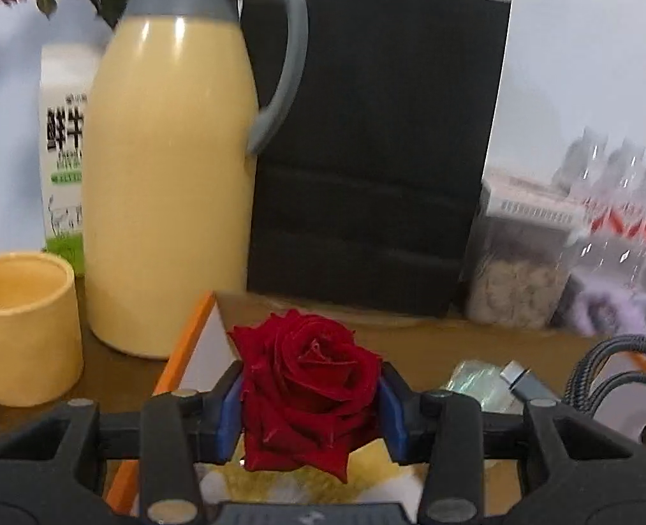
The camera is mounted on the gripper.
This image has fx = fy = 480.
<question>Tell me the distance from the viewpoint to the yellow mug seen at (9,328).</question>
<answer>24.2 centimetres</answer>
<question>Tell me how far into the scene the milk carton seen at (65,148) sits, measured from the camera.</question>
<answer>38.7 centimetres</answer>
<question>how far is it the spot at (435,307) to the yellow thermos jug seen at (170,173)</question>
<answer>29.9 centimetres</answer>
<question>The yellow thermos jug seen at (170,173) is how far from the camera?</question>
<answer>30.2 centimetres</answer>
